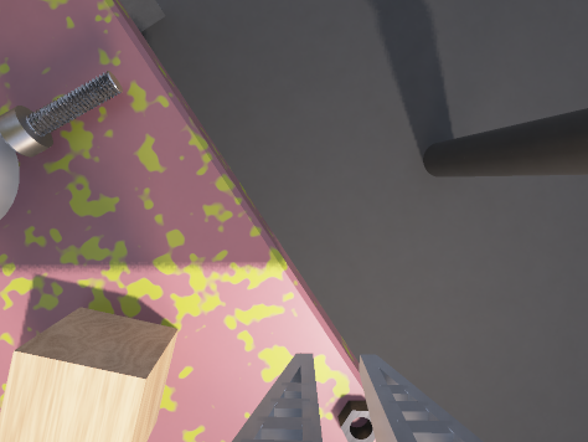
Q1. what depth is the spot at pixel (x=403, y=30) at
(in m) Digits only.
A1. 0.959

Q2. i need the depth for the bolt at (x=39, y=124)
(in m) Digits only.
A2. 0.121

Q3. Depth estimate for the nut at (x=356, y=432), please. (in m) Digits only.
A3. 0.145

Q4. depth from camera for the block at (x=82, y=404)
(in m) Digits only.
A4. 0.106

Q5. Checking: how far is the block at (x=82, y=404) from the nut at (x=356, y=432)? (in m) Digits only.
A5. 0.093

